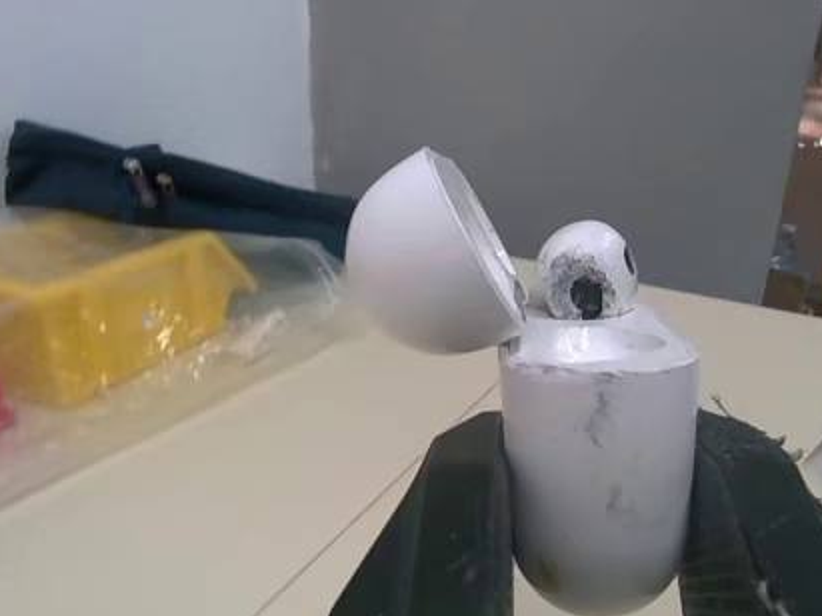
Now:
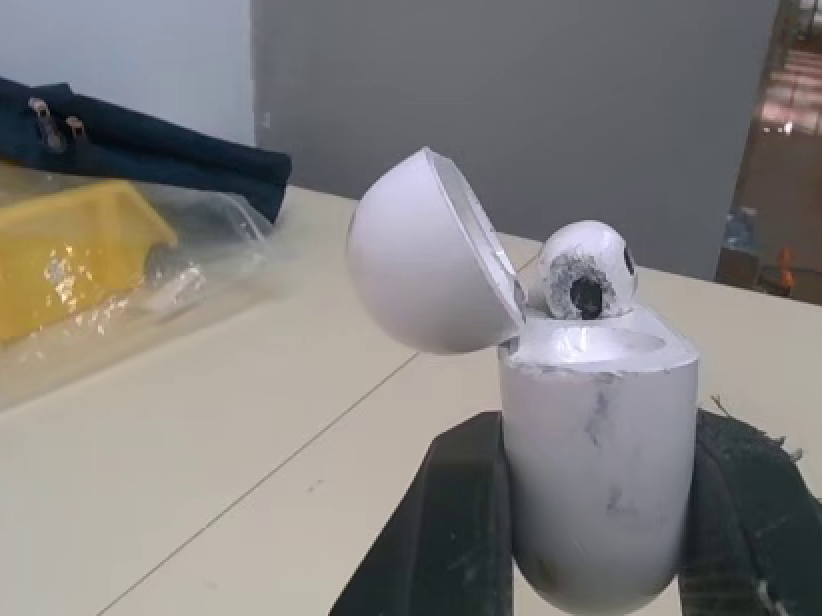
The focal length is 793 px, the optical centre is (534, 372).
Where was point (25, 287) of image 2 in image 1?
[128, 336]
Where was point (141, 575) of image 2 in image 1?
[256, 603]
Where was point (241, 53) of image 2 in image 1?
[300, 100]
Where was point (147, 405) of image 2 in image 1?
[243, 443]
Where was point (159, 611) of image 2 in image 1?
out of view
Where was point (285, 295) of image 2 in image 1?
[357, 333]
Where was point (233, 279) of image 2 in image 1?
[309, 320]
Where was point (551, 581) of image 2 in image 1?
on the gripper
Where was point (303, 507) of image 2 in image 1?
hidden
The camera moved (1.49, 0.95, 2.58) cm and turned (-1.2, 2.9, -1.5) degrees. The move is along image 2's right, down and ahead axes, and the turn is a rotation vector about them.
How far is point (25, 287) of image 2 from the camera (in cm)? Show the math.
Match in image 1: (128, 336)
Lens distortion: too large to triangulate
Estimated depth ≈ 43.8 cm
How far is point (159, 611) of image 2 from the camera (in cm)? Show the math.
Match in image 1: out of view, so can't triangulate
Estimated depth ≈ 28.2 cm
